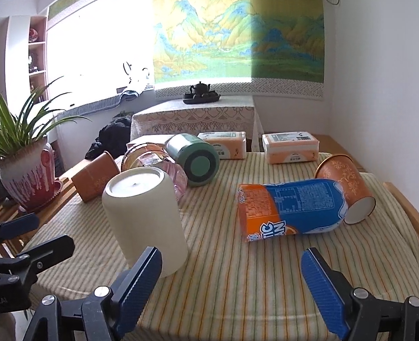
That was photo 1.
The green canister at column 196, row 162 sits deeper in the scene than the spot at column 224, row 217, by 6 cm.
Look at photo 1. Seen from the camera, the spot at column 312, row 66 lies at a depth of 146 cm.
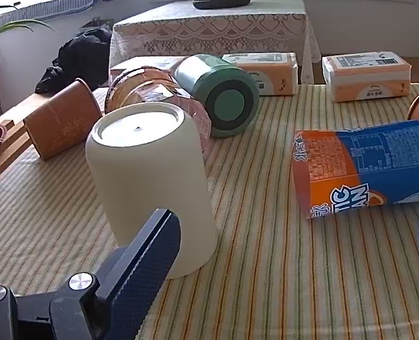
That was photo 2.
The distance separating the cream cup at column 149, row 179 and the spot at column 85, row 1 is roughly 207 cm.
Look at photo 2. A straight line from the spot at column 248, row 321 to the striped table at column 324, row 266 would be 7 cm long.
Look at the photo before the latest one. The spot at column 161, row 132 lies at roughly 120 cm from the camera.
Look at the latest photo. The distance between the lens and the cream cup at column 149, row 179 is 18 cm.
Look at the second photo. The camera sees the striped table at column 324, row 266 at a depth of 21 cm.
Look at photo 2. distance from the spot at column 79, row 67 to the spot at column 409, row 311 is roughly 159 cm
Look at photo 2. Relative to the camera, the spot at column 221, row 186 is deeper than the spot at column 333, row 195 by 9 cm.
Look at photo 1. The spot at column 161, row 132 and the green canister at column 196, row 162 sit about 92 cm from each other.
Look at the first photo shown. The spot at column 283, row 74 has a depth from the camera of 155 cm.
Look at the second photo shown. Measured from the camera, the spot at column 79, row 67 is 145 cm away.
